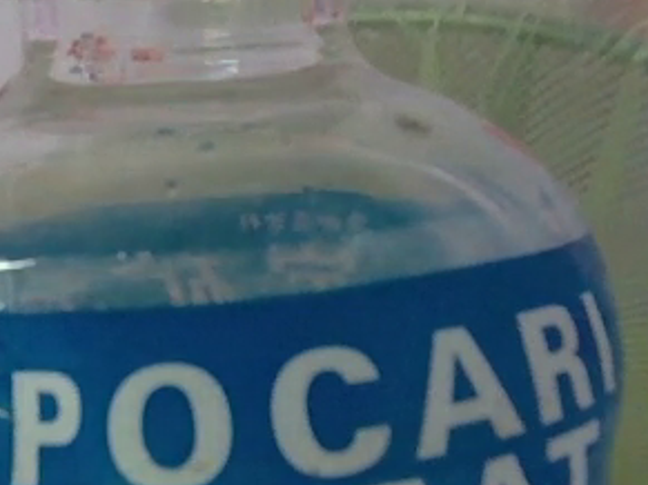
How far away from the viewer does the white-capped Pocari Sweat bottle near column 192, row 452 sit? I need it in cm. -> Approximately 5.3 cm.
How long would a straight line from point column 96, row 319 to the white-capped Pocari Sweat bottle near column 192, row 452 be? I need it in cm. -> Close to 1.0 cm.
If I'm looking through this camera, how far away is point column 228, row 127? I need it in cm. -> Approximately 7.1 cm.
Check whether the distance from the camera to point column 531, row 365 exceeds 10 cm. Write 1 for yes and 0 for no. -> 0
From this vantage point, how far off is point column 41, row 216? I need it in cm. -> About 6.1 cm from the camera.
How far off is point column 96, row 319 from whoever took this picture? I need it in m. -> Point column 96, row 319 sits about 0.055 m away.
